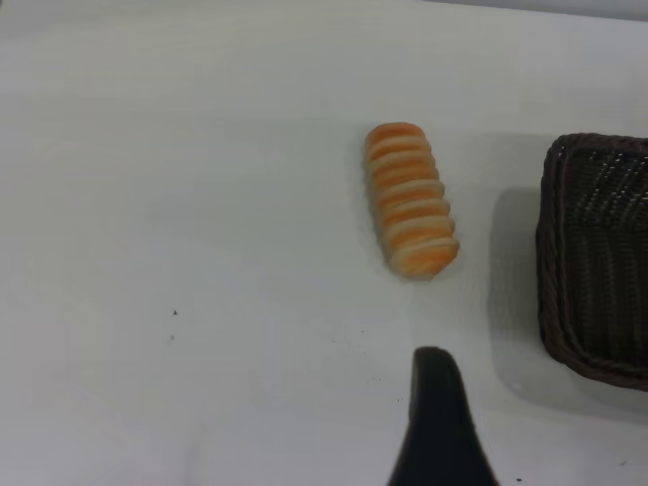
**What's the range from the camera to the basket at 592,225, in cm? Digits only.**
55.9

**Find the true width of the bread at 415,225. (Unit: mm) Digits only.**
62

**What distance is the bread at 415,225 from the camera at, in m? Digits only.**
0.510

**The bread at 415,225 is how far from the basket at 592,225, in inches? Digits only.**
6.7

